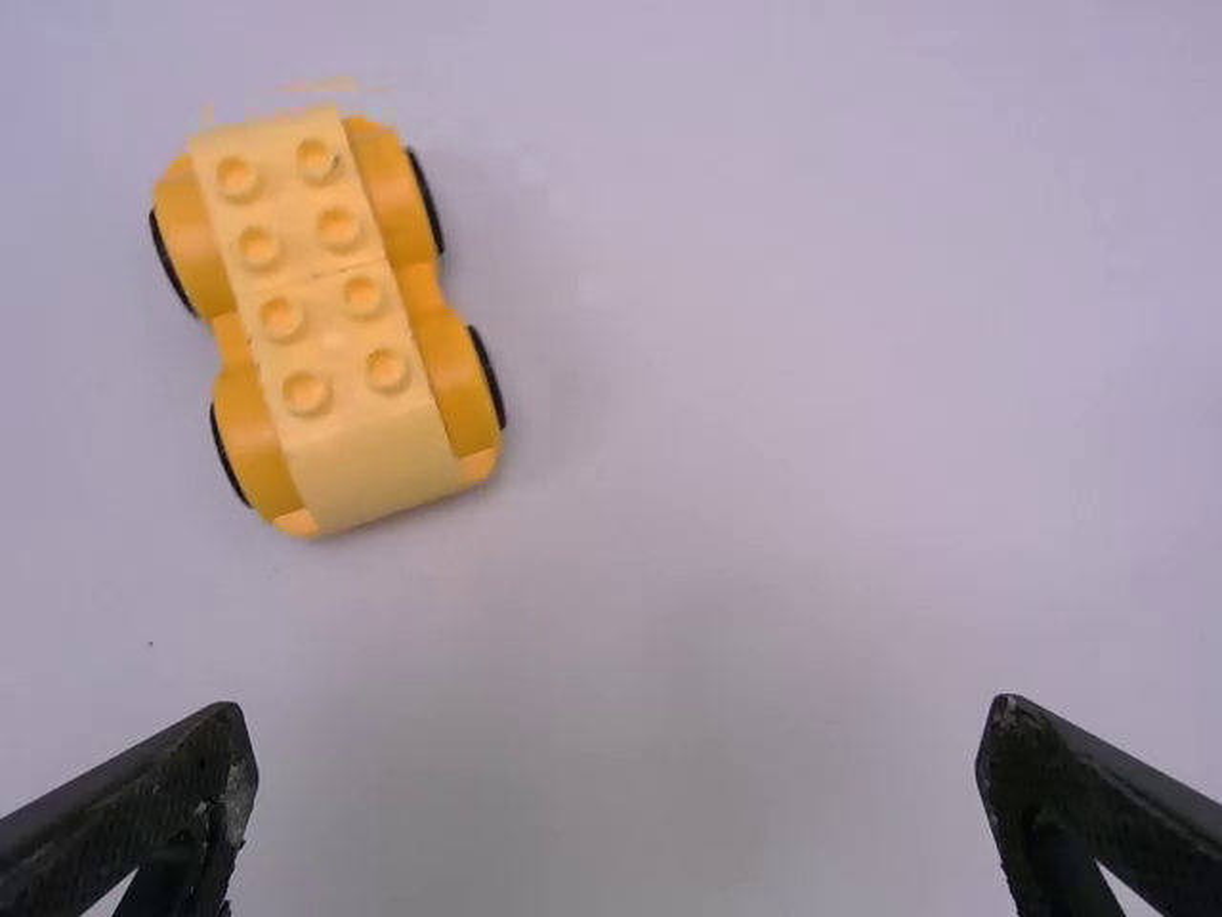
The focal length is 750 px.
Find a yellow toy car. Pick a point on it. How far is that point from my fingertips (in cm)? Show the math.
Where the fingertips would meet: pixel (618, 742), depth ≈ 9.5 cm
Yellow toy car: pixel (340, 346), depth ≈ 15.1 cm
Forward = object depth - fingertip depth = 15.1 - 9.5 = 5.6 cm
Right of the fingertips ≈ -5.6 cm
Down from the fingertips ≈ -5.9 cm
Straight-line distance = √(forward² + right² + down²) = √(5.6² + (-5.6)² + (-5.9)²) = 9.9 cm
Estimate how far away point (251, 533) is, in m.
0.179
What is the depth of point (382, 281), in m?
0.156
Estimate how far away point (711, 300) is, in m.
0.209
